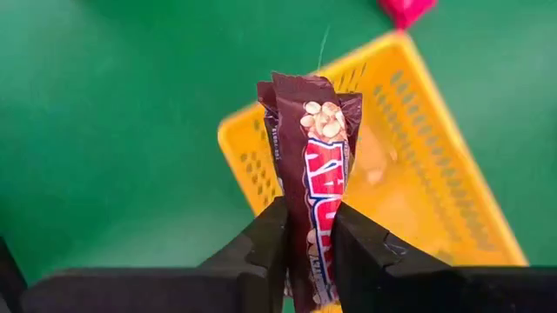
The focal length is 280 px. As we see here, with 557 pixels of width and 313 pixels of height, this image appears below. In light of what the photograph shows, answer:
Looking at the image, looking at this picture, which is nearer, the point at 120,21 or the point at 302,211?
the point at 302,211

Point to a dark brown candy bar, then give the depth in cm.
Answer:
[314, 138], 8.2 cm

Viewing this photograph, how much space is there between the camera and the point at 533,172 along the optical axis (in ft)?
0.64

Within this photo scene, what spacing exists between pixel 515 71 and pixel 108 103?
0.28 metres

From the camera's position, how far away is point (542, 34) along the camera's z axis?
0.19m

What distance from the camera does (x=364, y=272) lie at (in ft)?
0.21

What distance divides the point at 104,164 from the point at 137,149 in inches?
1.03

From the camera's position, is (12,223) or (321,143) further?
(12,223)

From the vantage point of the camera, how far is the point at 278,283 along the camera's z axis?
0.07 m

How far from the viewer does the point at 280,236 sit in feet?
0.24

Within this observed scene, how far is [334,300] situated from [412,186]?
130 millimetres

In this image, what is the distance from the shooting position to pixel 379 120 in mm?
190

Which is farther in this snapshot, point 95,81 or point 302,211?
point 95,81

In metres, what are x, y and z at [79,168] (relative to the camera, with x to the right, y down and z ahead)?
(-0.139, 0.006, 0.193)

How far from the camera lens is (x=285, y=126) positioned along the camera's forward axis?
0.09 metres

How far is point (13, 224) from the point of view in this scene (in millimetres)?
197

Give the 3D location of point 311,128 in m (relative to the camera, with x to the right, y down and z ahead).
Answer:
(0.009, -0.009, 0.082)

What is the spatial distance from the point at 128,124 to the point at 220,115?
2.53 inches
